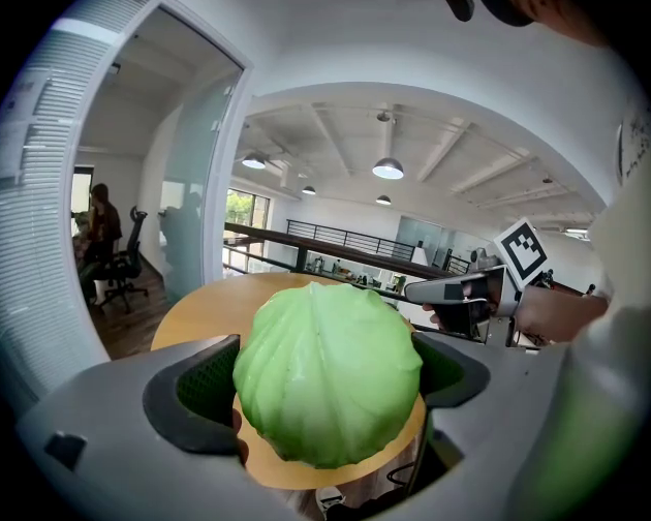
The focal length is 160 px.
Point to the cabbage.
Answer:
(328, 373)

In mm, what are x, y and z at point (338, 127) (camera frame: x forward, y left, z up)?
(3194, -321, 3342)

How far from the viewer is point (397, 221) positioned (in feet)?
19.89

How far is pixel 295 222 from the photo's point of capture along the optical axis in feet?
23.49

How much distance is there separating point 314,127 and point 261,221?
448.2 centimetres

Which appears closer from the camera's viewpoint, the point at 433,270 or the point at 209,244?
the point at 433,270

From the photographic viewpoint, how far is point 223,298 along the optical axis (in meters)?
0.59

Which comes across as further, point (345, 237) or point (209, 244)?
point (345, 237)

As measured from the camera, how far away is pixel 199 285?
1108 mm

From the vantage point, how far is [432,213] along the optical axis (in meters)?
5.59

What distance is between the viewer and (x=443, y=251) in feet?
19.15

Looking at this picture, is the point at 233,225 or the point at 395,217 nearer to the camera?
the point at 233,225

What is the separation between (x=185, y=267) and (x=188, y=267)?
0.187 ft

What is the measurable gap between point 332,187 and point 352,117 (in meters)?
3.74

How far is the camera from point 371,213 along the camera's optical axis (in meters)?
6.26

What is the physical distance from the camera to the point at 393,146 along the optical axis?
3.71 m

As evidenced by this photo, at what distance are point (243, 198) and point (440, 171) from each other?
7.08 meters

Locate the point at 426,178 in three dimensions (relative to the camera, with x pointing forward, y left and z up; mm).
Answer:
(4918, -3846, 3140)
